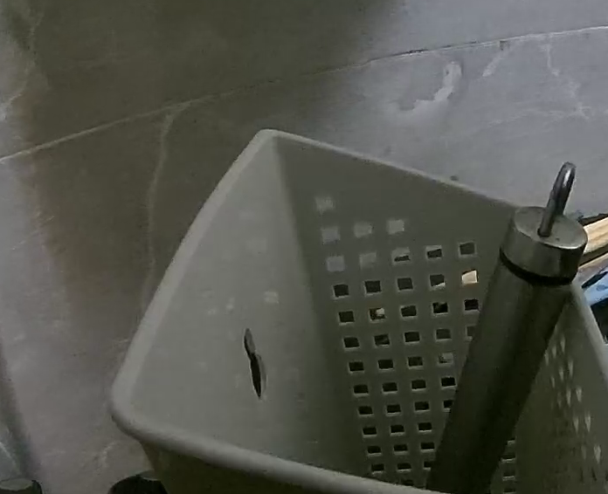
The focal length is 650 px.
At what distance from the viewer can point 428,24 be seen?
372mm

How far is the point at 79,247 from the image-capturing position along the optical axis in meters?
0.427

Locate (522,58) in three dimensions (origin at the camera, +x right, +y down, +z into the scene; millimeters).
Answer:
(132, -120, 382)

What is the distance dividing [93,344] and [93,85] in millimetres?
188

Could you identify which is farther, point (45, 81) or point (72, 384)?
point (72, 384)

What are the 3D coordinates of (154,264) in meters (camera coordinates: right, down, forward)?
(-0.102, 0.011, 0.436)

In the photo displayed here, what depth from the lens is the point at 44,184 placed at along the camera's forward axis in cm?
40.5

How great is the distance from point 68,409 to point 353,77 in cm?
33.2

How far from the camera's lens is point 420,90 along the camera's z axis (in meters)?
0.390

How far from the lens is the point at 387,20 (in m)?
0.370

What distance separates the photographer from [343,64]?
1.249 ft

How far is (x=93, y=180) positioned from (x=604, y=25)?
340 mm

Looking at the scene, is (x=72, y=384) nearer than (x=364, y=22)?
No

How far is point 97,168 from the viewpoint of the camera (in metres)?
0.402

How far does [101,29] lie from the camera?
36.3 cm

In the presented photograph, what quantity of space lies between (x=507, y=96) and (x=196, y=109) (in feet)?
0.629
